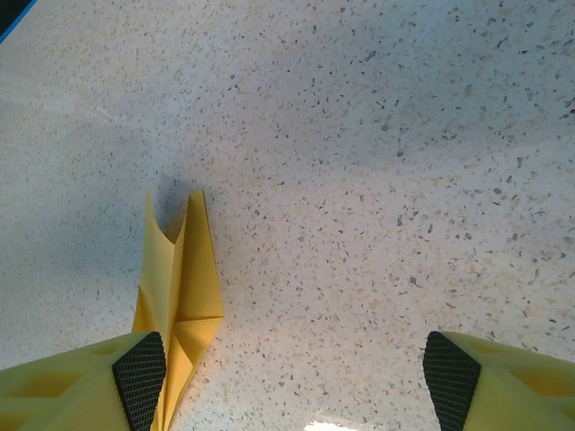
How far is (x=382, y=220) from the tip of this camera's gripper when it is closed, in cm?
11.7

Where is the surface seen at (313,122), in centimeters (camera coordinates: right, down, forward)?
(1.5, -6.1, 22.1)

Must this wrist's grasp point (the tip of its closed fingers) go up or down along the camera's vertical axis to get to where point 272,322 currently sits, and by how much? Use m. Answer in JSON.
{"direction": "down", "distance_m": 0.034}

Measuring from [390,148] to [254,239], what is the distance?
0.108 meters

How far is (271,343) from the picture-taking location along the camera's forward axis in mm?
232

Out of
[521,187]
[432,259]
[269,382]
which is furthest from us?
[269,382]

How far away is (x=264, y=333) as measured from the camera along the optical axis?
236 millimetres

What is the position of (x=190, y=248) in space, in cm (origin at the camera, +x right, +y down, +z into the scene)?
(-7.8, 2.3, 27.9)

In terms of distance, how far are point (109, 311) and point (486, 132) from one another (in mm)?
351

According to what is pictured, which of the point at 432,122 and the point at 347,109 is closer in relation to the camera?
the point at 432,122

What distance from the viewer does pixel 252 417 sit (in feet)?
0.781

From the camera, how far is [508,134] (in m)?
0.161

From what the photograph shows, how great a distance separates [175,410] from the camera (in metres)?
0.282

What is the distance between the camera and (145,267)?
12.21 inches

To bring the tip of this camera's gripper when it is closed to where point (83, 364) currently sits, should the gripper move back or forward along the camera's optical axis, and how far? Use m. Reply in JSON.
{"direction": "back", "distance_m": 0.022}

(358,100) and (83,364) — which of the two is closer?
(83,364)

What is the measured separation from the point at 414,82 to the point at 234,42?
146mm

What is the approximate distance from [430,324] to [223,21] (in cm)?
25.9

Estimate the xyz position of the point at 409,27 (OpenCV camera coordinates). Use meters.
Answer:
(0.065, -0.104, 0.189)

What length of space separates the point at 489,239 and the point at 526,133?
0.051 metres

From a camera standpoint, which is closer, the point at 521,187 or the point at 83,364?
the point at 83,364

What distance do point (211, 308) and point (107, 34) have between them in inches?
12.42

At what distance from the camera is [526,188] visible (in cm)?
15.7

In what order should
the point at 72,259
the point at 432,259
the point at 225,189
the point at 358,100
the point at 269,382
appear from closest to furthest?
the point at 432,259 < the point at 358,100 < the point at 269,382 < the point at 225,189 < the point at 72,259

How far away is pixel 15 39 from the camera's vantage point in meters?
0.521

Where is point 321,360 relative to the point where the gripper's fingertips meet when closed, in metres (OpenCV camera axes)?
(0.018, 0.050, 0.118)

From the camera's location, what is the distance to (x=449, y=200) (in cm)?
17.4
